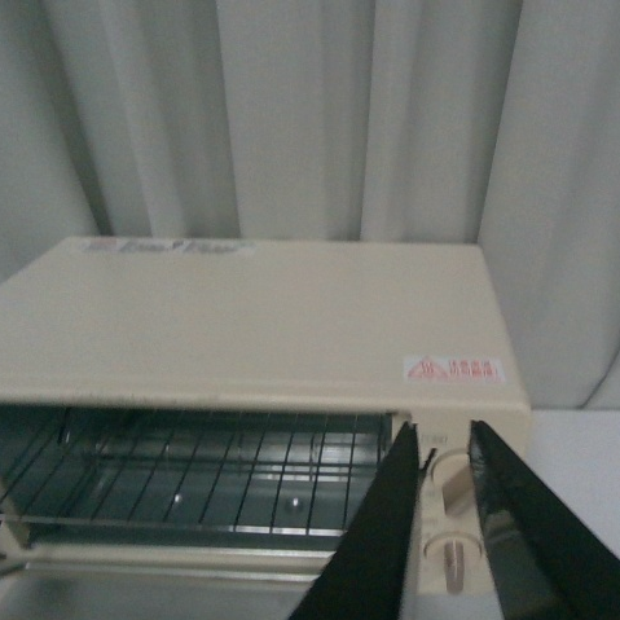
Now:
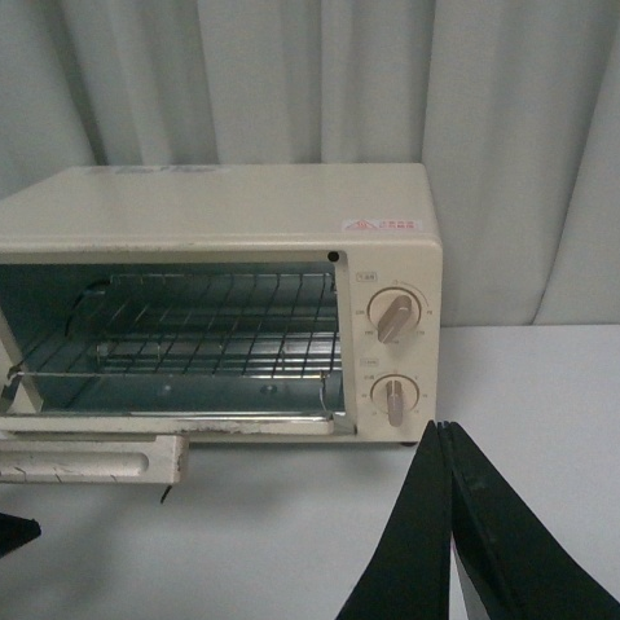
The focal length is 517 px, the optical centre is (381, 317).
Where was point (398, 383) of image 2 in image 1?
[459, 547]
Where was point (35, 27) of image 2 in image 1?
[28, 83]
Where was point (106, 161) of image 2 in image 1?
[109, 224]
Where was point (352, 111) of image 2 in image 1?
[401, 186]
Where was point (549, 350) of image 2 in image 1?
[607, 445]
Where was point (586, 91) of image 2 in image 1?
out of view
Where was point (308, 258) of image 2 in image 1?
[362, 414]
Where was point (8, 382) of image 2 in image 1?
out of view
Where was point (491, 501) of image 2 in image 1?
on the gripper
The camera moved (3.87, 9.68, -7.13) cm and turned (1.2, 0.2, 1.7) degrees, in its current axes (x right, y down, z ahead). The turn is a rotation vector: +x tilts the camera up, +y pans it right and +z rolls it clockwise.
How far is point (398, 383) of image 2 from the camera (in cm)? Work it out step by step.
Match in image 1: (459, 547)
Lens distortion: small
Corrected for the turn = (459, 547) rotated by (-1.2, -0.2, -1.7) degrees = (465, 558)
Disparity in y = 558 − 383 = 175 px
Pixels from centre = 558 − 317 = 241 px
Depth = (focal length × move down − pixels from centre × move ahead) ÷ disparity = (517 × 9.68 − 241 × (-7.13)) ÷ 175 = (5004.56 − (-1718.33)) ÷ 175 = 6722.89 ÷ 175 = 38.4 cm
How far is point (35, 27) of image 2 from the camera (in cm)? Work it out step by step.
Match in image 1: (28, 83)
Lens distortion: small
Corrected for the turn = (28, 83) rotated by (-1.2, -0.2, -1.7) degrees = (22, 106)
Disparity in y = 106 − 27 = 79 px
Pixels from centre = 106 − 317 = -211 px
Depth = (focal length × move down − pixels from centre × move ahead) ÷ disparity = (517 × 9.68 − (-211) × (-7.13)) ÷ 79 = (5004.56 − 1504.43) ÷ 79 = 3500.13 ÷ 79 = 44.3 cm
